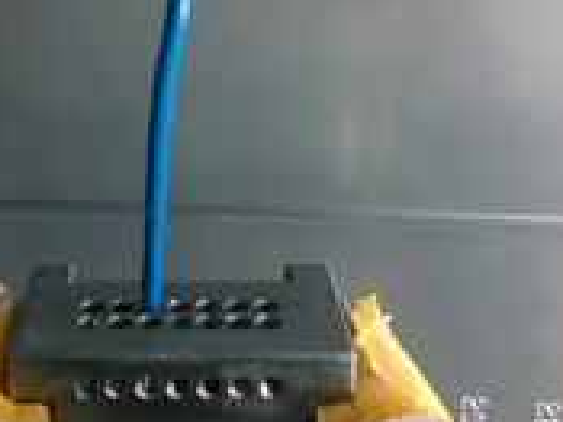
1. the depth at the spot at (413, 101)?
Around 10.5 inches
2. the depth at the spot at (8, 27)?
Around 10.4 inches
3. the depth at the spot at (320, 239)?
Around 10.8 inches
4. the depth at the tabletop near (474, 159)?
Around 10.6 inches
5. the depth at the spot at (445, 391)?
Around 11.1 inches
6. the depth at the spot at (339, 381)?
Around 5.0 inches
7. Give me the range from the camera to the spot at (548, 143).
Around 10.5 inches
